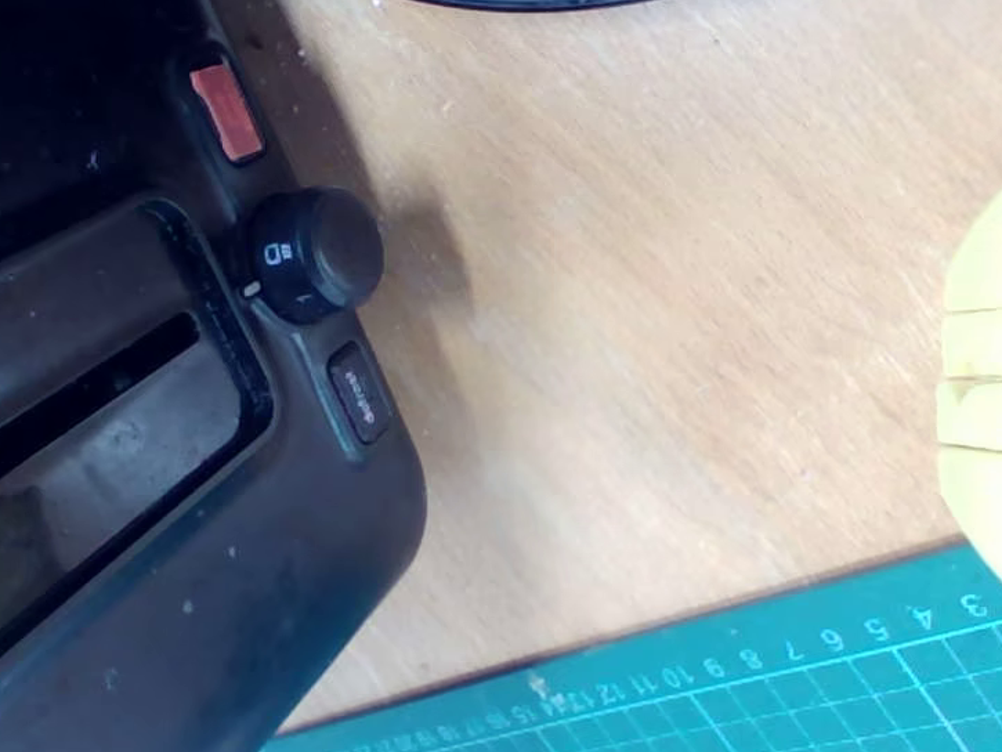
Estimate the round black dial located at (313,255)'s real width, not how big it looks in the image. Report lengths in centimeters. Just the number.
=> 4.1
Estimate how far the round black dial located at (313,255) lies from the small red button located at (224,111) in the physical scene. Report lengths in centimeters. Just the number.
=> 5.2
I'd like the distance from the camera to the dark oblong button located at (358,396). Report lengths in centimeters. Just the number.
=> 31.5
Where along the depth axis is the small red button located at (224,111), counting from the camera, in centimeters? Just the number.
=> 29.4
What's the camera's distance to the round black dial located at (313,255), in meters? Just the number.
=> 0.282
